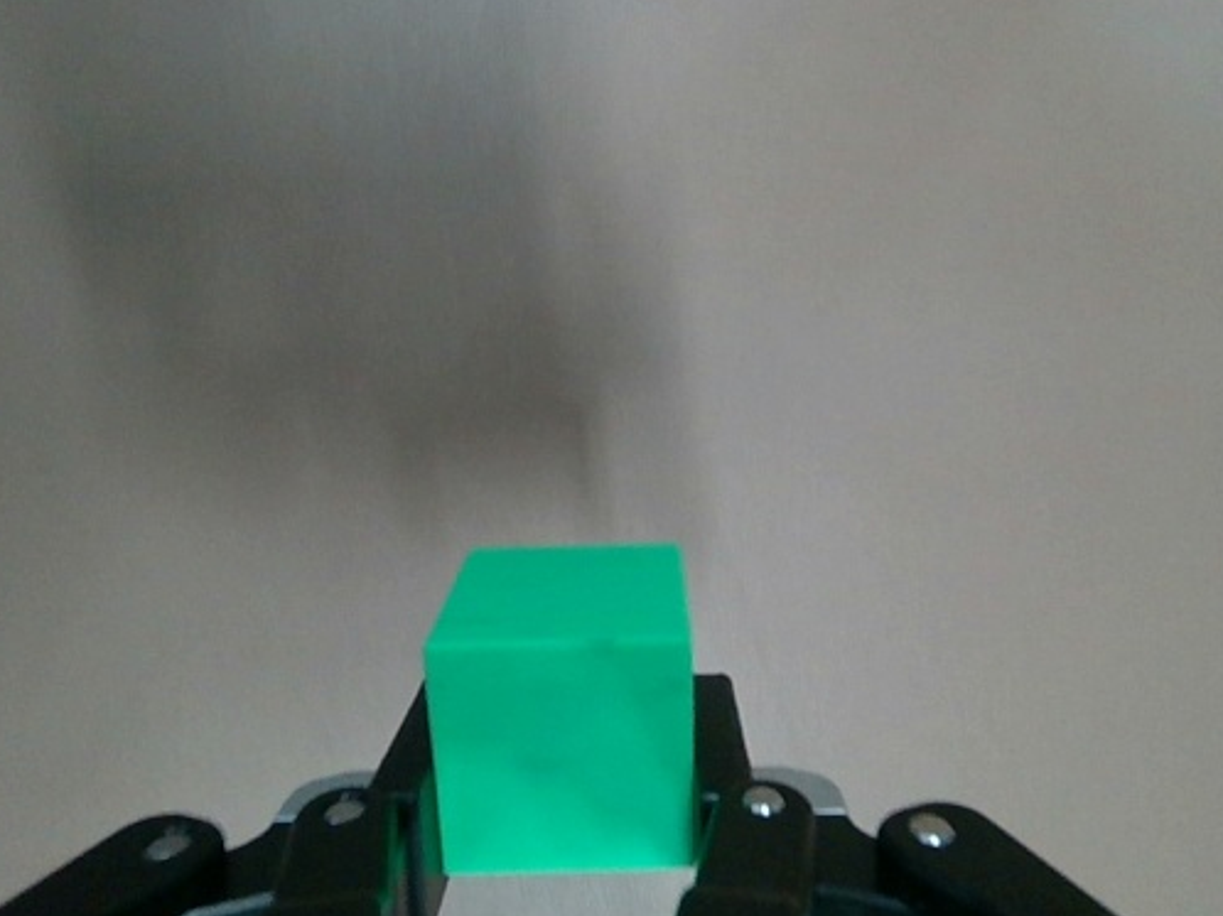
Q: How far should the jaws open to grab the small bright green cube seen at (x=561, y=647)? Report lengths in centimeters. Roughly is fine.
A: 3 centimeters.
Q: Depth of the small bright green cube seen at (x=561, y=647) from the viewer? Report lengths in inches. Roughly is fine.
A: 5 inches.
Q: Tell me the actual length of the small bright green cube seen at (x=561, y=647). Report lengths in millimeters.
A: 48 millimeters.
